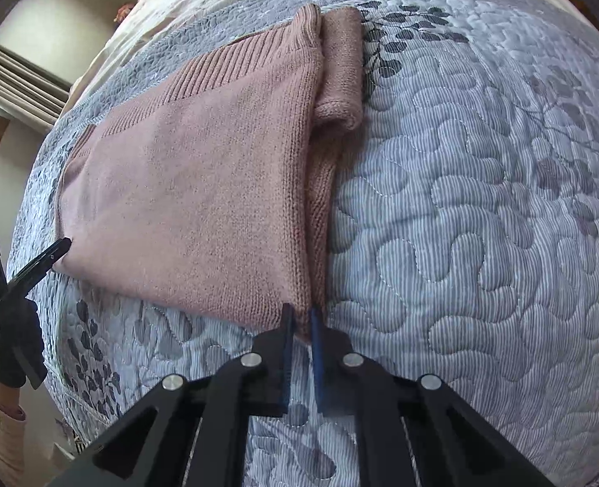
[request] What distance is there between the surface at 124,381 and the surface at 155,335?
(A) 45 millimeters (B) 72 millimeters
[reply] (B)
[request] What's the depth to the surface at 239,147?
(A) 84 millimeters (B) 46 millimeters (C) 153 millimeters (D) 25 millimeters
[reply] (C)
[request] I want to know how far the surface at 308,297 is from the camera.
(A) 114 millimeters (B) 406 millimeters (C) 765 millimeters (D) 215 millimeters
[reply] (A)
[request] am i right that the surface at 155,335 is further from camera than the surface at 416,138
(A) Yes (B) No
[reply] (A)
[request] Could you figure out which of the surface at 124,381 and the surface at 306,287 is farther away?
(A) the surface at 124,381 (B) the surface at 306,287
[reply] (A)
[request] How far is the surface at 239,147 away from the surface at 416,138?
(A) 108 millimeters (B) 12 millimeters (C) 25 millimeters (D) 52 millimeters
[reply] (A)
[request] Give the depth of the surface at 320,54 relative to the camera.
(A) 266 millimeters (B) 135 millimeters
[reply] (B)
